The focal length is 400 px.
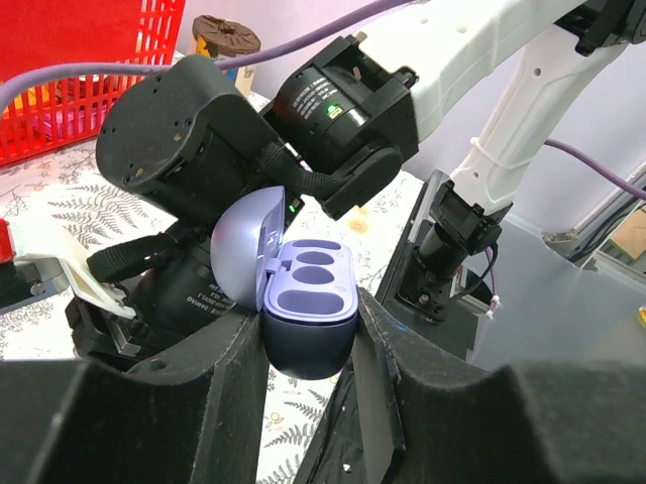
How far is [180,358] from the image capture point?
79 mm

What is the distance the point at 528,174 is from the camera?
0.728 meters

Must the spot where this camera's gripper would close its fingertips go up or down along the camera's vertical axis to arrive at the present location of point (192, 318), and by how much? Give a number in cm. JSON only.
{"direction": "down", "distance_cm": 2.2}

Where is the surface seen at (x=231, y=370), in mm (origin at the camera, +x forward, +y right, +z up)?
(78, -17, -25)

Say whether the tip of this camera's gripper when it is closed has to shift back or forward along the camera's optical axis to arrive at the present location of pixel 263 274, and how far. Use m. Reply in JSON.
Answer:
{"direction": "back", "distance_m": 0.034}

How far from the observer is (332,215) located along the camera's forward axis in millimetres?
231

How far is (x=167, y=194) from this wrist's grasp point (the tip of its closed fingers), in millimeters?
78

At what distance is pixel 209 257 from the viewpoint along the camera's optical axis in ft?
0.707

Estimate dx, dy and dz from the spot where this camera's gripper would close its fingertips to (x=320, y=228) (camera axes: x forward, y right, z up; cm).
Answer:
(41.0, 0.9, 4.2)

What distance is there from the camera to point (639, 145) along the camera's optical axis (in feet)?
2.082

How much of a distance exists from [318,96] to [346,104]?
1.9cm

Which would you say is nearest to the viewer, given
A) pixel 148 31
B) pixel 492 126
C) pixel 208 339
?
pixel 208 339

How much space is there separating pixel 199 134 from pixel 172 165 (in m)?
0.017

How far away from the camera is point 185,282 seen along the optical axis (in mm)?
215

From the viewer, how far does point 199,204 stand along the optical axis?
0.187m

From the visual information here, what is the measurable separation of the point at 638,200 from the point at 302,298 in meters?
0.756

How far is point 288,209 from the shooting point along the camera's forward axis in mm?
230

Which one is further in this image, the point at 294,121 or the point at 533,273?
the point at 533,273

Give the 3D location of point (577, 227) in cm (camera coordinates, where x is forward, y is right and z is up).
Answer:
(73.2, 49.1, 3.4)

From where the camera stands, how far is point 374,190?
23.1 centimetres

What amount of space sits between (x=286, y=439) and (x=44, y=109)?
439 mm

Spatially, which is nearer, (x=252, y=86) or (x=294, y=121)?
(x=294, y=121)

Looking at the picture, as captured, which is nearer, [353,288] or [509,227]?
[353,288]

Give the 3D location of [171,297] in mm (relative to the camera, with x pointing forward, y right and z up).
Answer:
(214, -78, -28)

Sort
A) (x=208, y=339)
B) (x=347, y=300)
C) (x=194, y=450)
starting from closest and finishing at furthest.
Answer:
(x=194, y=450)
(x=208, y=339)
(x=347, y=300)

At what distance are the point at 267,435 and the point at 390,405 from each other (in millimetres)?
306

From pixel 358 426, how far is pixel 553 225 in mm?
608
